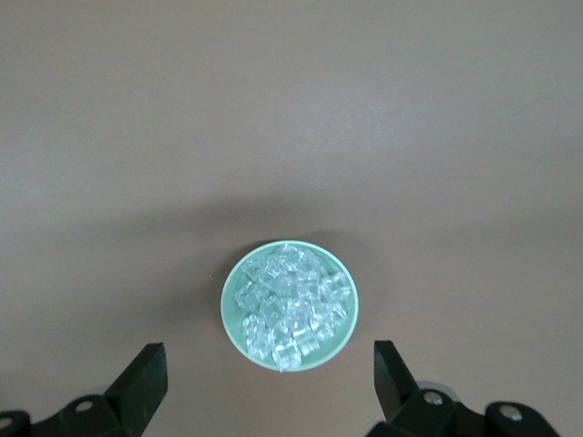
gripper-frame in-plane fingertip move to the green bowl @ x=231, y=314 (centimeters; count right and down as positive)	-5, 5
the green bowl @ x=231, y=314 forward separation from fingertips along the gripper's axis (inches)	7
